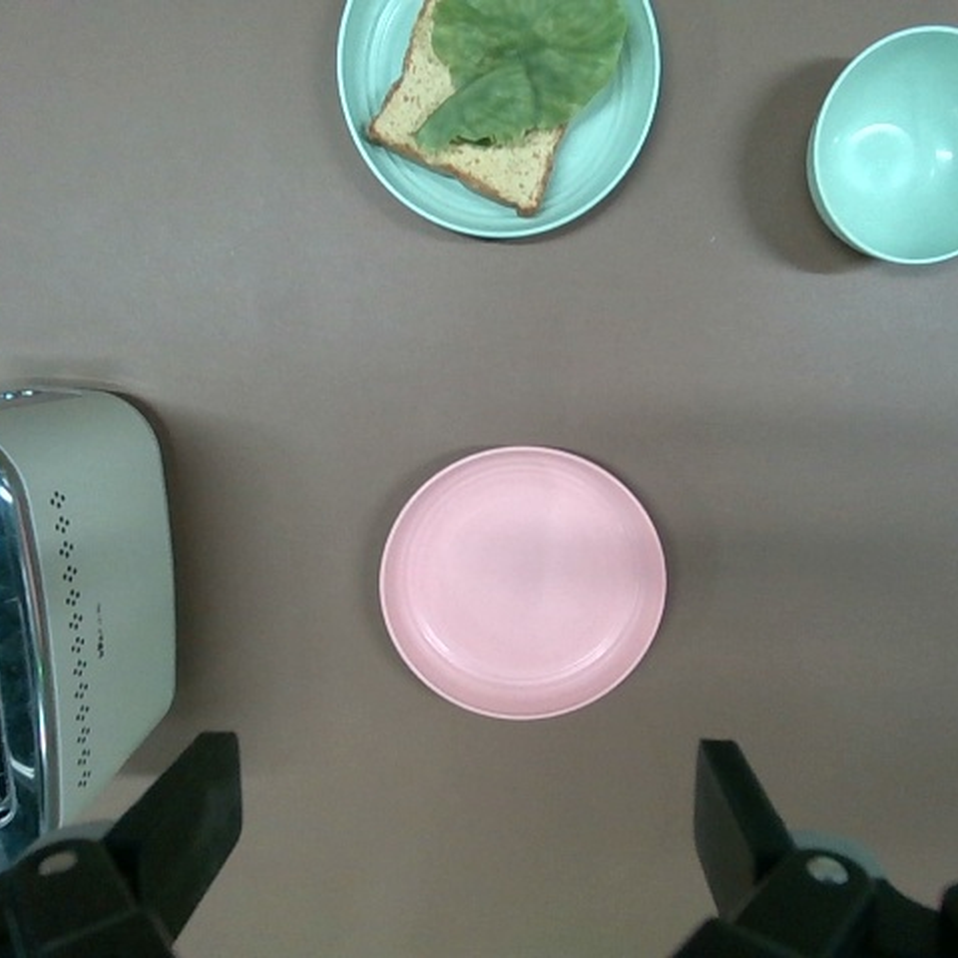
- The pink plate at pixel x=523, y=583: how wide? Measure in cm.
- 20.0 centimeters
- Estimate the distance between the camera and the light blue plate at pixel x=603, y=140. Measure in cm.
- 49.7 centimeters
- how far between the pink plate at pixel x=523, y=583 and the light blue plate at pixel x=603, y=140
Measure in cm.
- 30.3 centimeters
